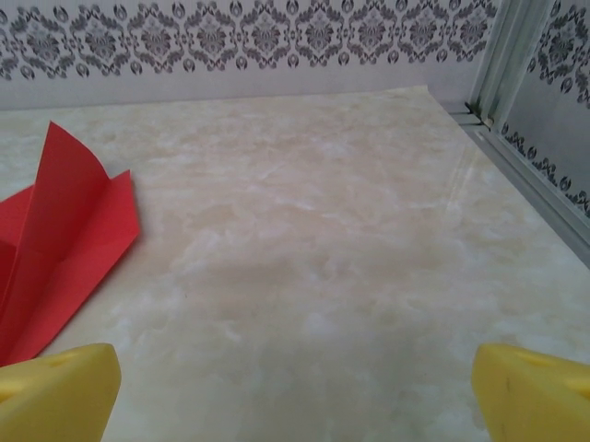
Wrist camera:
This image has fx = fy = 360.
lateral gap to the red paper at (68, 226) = 15.9 cm left
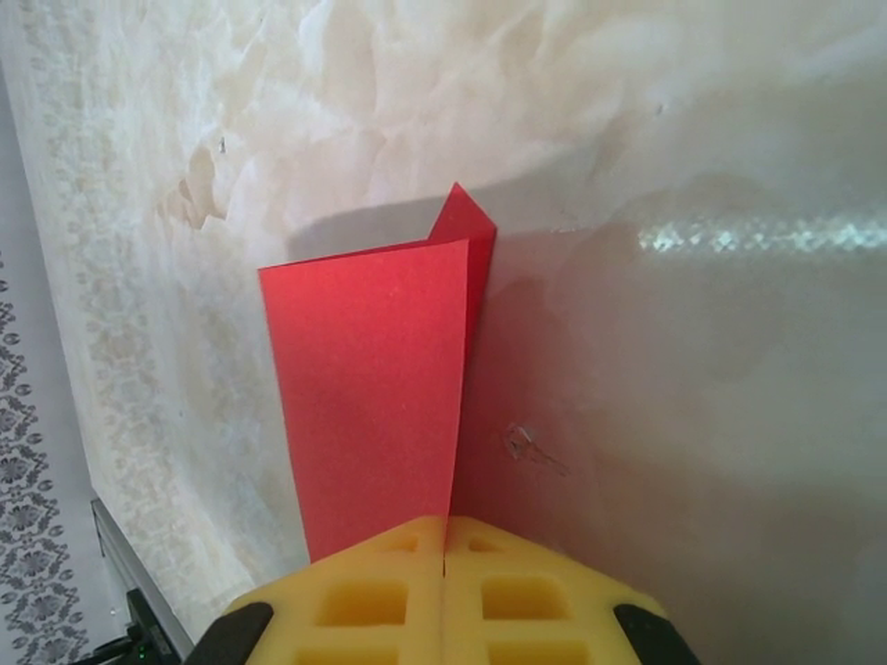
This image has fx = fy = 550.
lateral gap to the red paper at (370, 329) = 1.7 cm left
